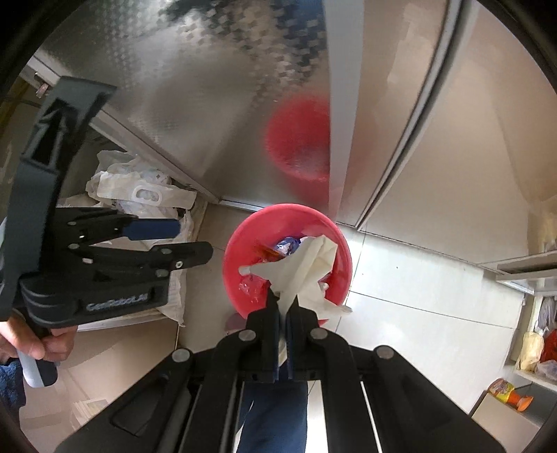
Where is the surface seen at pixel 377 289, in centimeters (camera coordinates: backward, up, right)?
(-48.0, -13.0, 24.6)

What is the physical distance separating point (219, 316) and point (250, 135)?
0.473 m

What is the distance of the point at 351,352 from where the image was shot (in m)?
0.065

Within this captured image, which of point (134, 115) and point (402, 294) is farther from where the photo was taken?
point (402, 294)

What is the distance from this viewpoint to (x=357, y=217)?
405mm

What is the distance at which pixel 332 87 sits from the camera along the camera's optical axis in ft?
0.399

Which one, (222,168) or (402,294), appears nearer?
(222,168)

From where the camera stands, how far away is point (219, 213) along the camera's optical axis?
0.566 m

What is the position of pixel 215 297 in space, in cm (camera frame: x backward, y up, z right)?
(-54.4, -16.4, -17.1)

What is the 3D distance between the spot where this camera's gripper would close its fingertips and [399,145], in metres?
0.166

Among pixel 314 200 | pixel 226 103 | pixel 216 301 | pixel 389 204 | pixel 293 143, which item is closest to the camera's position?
pixel 226 103

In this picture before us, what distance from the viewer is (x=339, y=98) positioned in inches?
5.15

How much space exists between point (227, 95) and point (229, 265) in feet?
0.871

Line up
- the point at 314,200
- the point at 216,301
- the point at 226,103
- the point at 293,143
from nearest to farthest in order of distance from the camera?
the point at 226,103
the point at 293,143
the point at 314,200
the point at 216,301

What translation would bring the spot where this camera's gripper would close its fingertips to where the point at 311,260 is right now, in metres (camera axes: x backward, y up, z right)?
(0.008, 0.023, 0.017)

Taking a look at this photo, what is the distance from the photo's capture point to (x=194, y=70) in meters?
0.127

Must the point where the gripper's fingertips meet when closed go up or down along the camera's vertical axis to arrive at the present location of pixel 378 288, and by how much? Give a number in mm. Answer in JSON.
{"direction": "down", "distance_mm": 91}

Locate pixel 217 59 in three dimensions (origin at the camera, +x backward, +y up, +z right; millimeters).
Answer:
(-114, 133, -46)

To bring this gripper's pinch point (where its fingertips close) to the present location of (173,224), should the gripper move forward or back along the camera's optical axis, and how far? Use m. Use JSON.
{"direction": "forward", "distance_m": 0.043}

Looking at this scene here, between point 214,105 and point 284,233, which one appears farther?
point 284,233

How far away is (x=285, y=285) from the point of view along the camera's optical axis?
0.377ft

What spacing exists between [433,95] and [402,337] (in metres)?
0.542

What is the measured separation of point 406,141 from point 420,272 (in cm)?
44.9

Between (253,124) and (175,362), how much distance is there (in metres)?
0.214

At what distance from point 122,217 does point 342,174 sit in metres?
0.233

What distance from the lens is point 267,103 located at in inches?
6.33

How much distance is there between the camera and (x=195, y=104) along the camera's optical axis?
176 mm
